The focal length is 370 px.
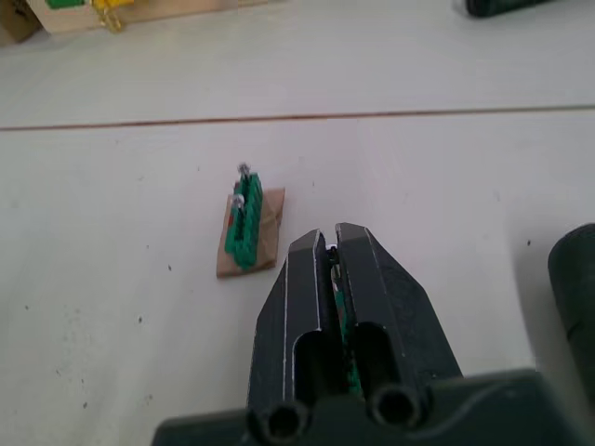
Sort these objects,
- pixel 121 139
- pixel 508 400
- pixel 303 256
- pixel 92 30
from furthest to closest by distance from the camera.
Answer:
1. pixel 92 30
2. pixel 121 139
3. pixel 303 256
4. pixel 508 400

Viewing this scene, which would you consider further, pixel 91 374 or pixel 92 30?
pixel 92 30

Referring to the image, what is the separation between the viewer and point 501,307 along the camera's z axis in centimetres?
12.9

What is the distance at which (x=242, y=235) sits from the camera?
0.486 feet

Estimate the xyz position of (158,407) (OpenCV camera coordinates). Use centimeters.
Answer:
(-4.5, 6.0, 11.6)

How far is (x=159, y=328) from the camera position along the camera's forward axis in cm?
13.2

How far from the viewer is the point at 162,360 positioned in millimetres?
125

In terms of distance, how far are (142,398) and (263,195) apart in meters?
0.092

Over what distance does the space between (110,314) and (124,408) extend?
0.036 m

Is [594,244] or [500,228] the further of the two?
[500,228]

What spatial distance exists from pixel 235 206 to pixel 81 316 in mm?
72

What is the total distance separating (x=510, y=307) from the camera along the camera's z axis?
0.422 feet

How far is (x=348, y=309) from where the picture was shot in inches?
2.63

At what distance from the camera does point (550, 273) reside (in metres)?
0.122

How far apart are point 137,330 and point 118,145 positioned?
0.115m

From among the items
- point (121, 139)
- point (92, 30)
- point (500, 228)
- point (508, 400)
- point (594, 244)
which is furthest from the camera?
point (92, 30)

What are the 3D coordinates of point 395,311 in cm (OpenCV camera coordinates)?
(1.7, 1.6, 6.4)

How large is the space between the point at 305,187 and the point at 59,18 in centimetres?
40.2

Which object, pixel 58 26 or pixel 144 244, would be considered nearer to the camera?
pixel 144 244

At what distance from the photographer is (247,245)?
14.3 cm

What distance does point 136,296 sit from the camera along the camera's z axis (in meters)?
0.141

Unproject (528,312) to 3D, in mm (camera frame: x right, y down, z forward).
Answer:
(81, 32, 127)

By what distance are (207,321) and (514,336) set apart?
107 mm
